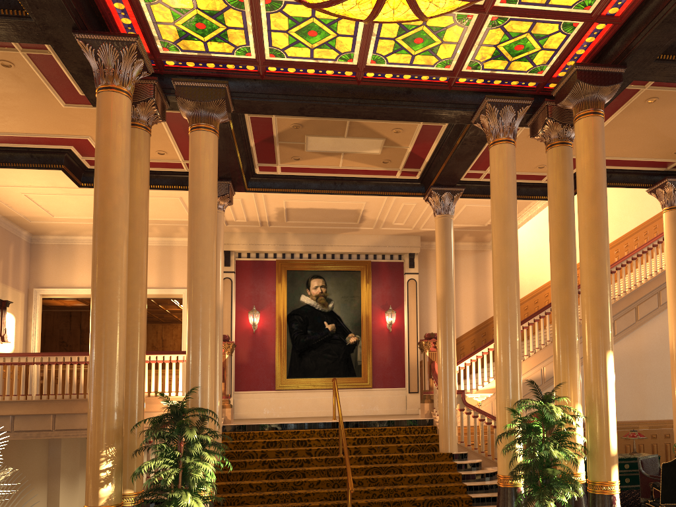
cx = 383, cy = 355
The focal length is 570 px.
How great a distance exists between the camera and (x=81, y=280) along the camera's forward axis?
14732 mm

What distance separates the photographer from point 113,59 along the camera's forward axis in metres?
6.17

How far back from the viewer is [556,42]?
6.93m

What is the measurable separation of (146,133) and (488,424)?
7.38 m

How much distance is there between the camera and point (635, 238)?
56.0 ft

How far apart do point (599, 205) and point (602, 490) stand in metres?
3.38

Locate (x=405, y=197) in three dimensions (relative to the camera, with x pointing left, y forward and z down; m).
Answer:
(-0.44, 12.44, -3.44)

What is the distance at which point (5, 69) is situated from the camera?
7234 millimetres

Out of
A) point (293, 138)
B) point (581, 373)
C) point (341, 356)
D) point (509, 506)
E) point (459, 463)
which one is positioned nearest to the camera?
point (509, 506)

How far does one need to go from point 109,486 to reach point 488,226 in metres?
11.4

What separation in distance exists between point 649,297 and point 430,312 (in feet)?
18.4

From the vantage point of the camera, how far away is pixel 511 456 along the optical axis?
24.2 ft

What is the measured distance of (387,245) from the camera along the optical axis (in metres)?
15.3

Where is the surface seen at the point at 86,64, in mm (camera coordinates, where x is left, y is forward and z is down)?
(3483, 6653, -3378)

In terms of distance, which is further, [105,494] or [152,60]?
[152,60]

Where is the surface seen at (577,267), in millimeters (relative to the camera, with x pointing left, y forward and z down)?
(-5636, 16715, -2584)

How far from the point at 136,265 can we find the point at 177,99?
211 centimetres

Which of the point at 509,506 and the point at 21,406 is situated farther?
the point at 21,406

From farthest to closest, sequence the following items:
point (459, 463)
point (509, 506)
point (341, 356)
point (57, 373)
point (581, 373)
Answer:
point (57, 373)
point (341, 356)
point (581, 373)
point (459, 463)
point (509, 506)

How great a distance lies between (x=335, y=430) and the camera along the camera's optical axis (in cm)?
1104

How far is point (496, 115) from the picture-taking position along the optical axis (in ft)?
25.1

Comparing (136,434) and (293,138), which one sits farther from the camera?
(293,138)

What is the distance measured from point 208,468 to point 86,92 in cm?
511
